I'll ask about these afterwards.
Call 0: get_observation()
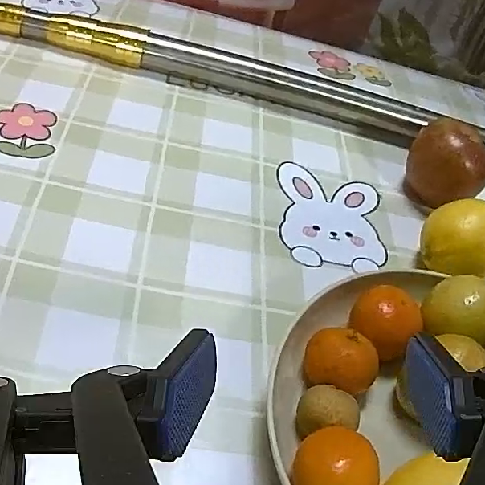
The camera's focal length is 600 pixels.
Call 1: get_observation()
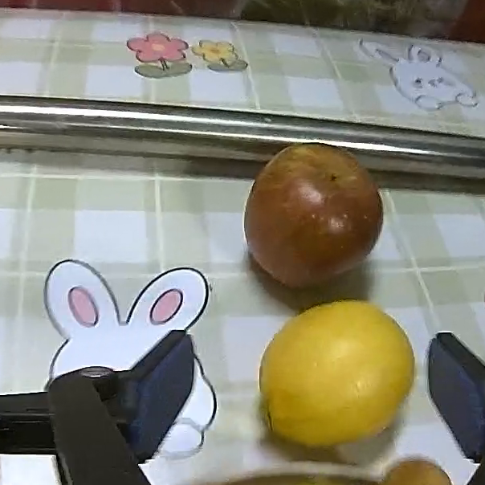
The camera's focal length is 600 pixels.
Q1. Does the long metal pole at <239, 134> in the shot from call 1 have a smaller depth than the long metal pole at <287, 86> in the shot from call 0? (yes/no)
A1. yes

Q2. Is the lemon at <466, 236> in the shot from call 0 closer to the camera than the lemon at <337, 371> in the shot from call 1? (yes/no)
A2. no

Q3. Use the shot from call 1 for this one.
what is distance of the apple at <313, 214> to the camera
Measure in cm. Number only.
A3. 24.6

